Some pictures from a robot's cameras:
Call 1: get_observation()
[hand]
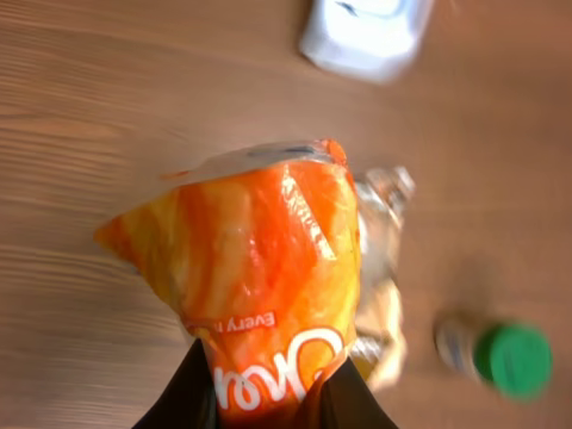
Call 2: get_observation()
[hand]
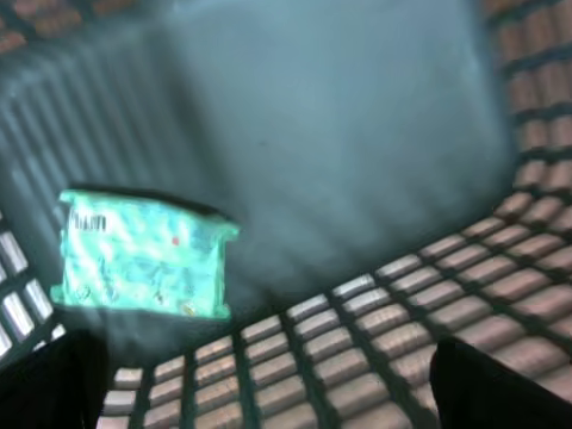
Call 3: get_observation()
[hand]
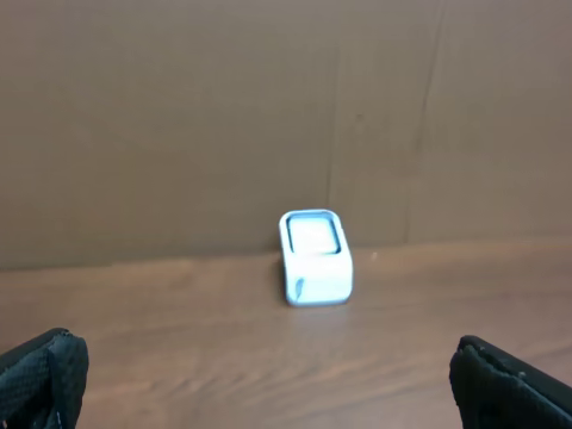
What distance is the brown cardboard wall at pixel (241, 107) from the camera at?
Approximately 56.4 cm
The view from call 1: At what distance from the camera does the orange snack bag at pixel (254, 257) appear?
Approximately 6.7 cm
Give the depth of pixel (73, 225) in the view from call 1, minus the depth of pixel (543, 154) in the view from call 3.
-30.9 cm
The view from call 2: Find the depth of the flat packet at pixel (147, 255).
Approximately 25.3 cm
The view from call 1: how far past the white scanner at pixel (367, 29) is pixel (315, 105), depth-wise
Approximately 5.5 cm
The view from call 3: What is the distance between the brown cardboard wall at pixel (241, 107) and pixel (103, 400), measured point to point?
Approximately 41.0 cm
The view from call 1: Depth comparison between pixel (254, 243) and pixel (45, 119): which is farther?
Pixel (45, 119)
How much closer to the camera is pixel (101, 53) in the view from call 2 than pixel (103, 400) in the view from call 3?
13.6 cm
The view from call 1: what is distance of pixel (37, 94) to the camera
Approximately 34.8 cm
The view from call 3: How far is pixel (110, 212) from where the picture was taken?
Approximately 60.7 cm
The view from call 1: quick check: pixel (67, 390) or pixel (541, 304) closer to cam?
Pixel (67, 390)
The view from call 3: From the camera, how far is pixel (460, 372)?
Approximately 9.5 cm
